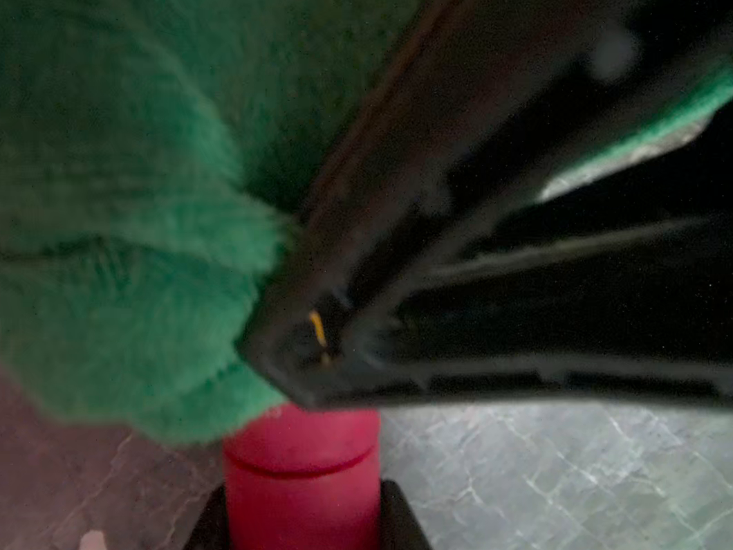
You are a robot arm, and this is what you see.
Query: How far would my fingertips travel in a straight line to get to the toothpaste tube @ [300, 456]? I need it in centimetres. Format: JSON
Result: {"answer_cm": 2.8}
